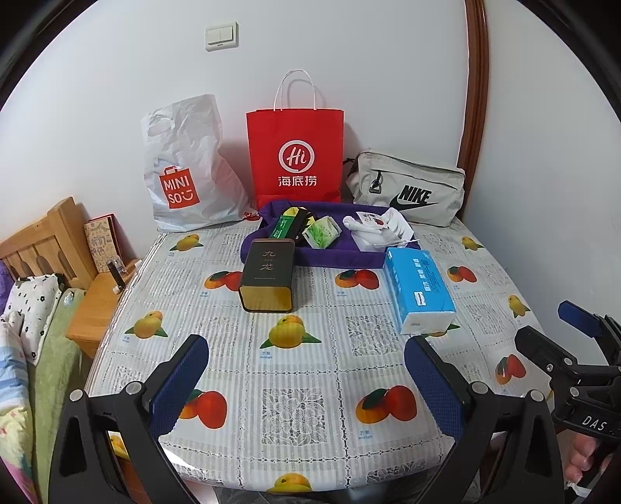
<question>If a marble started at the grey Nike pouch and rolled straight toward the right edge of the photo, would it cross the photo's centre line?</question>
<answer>No.</answer>
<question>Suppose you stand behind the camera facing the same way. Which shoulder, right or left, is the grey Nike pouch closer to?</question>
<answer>Right.</answer>
